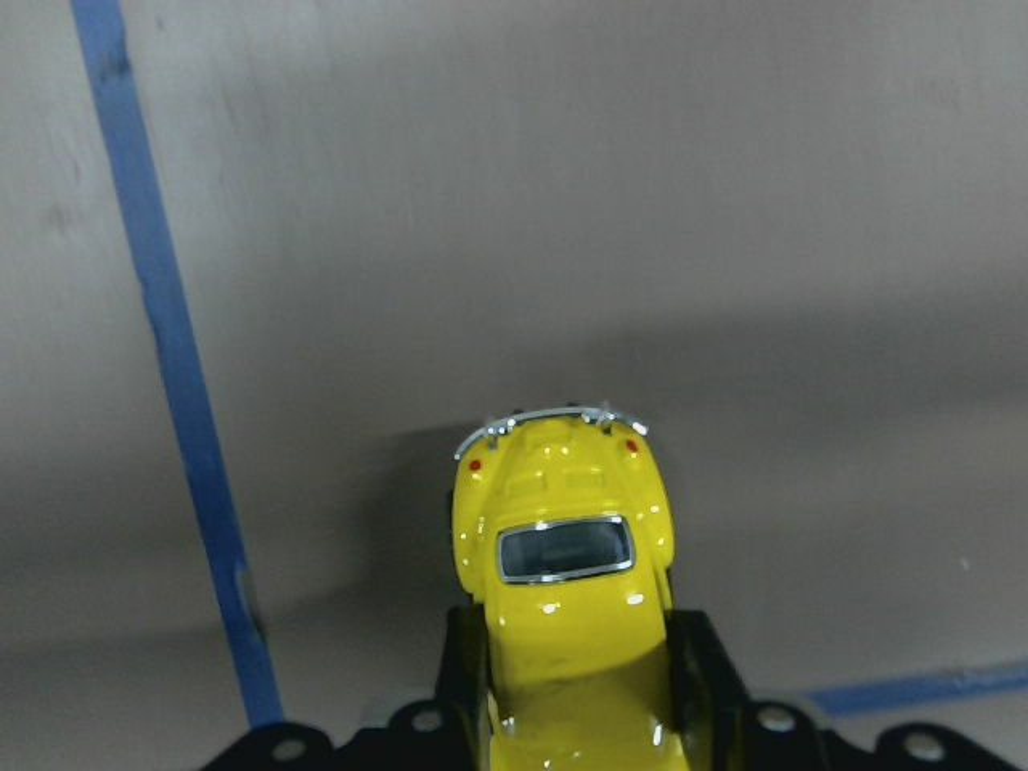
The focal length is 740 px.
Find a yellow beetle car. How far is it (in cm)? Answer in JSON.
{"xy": [562, 514], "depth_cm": 14.7}
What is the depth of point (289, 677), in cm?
21.3
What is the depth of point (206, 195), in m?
0.18
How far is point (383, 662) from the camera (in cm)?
21.2
